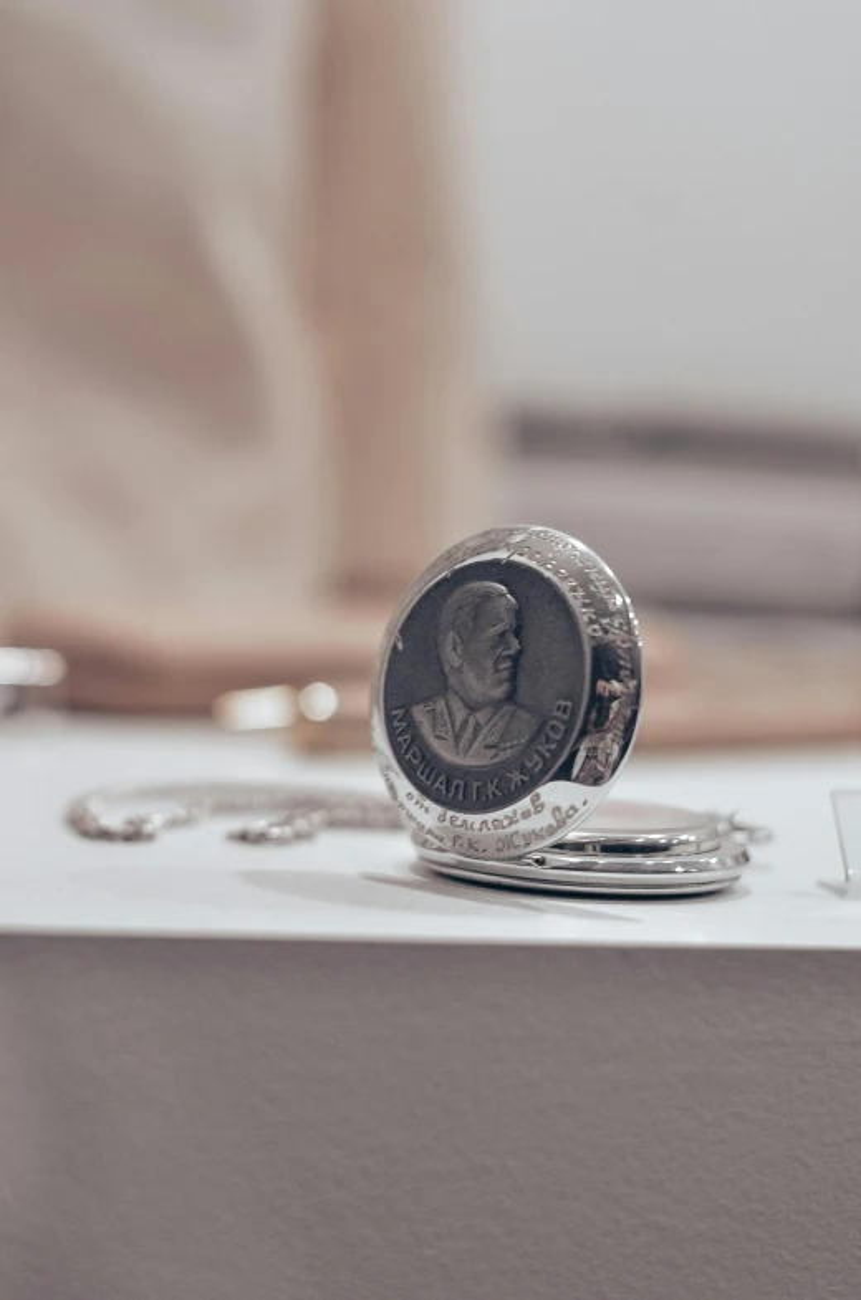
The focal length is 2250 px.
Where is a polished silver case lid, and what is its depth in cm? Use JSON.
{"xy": [507, 693], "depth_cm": 30.8}
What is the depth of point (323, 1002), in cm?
27.6
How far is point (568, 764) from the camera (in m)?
0.303
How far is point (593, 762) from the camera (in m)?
0.304
